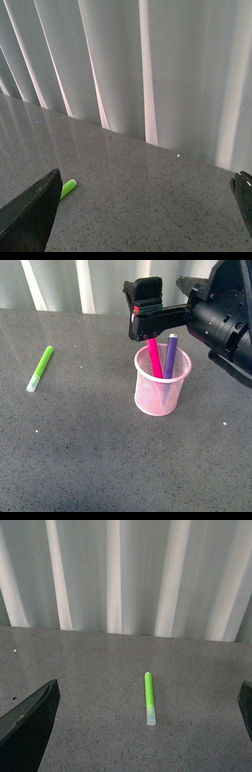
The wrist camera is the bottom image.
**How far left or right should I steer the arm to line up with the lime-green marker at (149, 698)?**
It's 3.8 centimetres to the right.

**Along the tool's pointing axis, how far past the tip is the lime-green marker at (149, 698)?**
It's 24.9 centimetres.

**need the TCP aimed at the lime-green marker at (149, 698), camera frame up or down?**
Looks like down.

